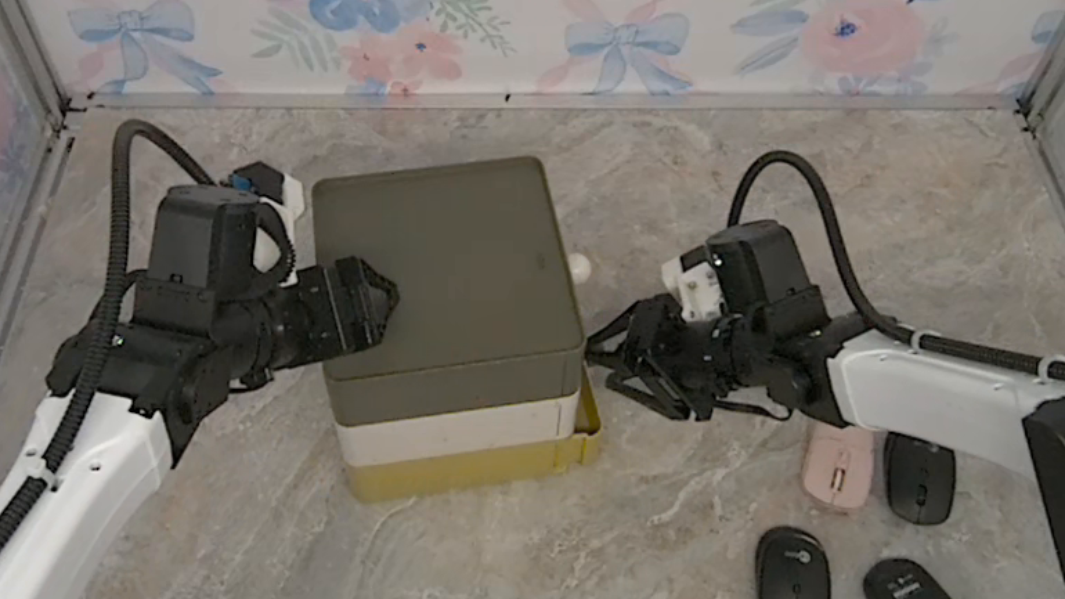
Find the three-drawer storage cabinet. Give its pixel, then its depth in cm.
(477, 371), 77.3 cm
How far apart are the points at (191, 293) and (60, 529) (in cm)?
16.3
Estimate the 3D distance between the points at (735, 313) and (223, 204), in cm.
40.1
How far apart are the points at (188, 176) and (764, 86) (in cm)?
78.8
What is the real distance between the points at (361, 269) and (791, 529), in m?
0.46
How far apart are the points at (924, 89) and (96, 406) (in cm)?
107.4
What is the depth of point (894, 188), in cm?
116.1
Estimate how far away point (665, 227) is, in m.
1.13
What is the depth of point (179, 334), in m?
0.61
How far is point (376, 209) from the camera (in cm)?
85.9
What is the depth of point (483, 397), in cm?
80.0
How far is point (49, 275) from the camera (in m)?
1.09
